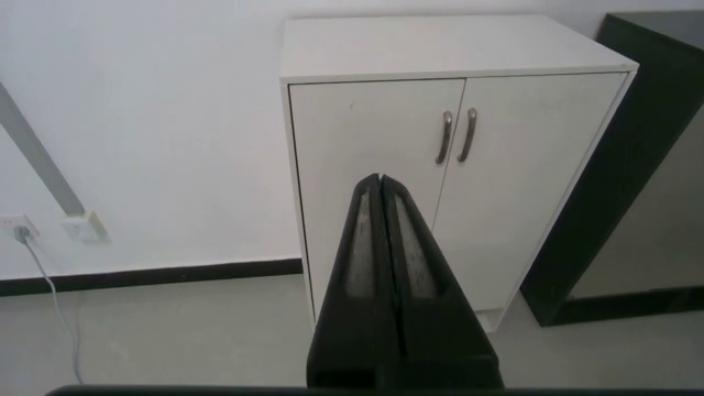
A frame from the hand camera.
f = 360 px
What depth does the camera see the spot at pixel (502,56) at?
~20.2 inches.

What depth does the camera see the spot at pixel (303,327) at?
~40.0 inches.

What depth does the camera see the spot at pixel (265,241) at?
~41.1 inches.

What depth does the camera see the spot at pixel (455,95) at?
~19.5 inches.

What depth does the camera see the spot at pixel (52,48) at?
~25.8 inches.

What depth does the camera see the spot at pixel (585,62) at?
~19.8 inches.

